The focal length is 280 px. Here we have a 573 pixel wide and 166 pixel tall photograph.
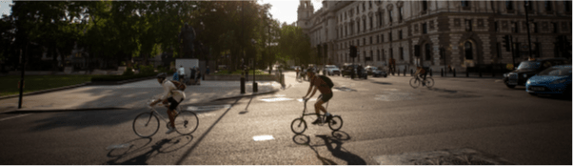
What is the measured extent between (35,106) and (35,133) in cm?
629

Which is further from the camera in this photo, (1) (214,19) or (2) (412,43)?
(2) (412,43)

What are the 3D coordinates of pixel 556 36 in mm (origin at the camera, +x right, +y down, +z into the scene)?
(51084, -8739, 52656)

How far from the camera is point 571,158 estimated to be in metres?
4.51

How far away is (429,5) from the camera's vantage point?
49.0 meters

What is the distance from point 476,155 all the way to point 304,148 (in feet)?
9.70

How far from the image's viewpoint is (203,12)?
39.3m

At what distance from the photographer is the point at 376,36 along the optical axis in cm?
6950

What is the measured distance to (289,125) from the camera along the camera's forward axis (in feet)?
24.2

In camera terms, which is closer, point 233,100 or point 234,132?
point 234,132

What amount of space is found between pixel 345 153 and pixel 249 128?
2878 millimetres

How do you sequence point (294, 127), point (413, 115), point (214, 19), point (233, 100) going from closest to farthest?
point (294, 127) < point (413, 115) < point (233, 100) < point (214, 19)

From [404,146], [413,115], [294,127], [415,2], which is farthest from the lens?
[415,2]

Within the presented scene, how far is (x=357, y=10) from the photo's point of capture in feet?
252

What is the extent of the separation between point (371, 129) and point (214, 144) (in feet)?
12.2

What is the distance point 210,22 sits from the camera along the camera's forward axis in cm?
3822

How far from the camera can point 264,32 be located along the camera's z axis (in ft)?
137

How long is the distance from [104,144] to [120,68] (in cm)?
4825

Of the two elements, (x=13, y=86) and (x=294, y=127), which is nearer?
(x=294, y=127)

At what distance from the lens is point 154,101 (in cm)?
640

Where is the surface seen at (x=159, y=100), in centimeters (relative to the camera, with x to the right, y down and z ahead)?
(-292, 40, 639)

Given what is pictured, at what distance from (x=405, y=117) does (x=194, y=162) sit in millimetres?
6182

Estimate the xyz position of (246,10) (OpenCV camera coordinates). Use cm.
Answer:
(-481, -886, 3384)
